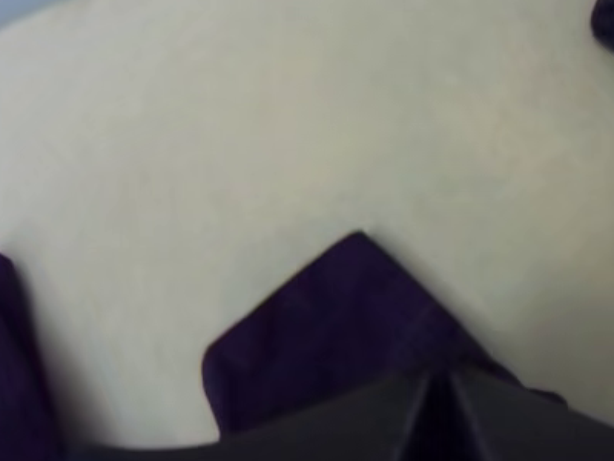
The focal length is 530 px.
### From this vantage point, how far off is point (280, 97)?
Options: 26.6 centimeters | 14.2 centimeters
26.6 centimeters

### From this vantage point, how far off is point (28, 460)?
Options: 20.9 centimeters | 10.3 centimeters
20.9 centimeters

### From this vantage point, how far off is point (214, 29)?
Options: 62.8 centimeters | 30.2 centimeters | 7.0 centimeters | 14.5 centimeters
30.2 centimeters

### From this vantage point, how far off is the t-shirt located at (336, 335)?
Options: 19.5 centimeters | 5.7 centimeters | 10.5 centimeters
19.5 centimeters

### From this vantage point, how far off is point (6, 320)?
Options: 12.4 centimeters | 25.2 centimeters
25.2 centimeters

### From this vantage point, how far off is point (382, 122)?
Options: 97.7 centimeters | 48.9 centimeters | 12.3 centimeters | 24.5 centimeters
24.5 centimeters

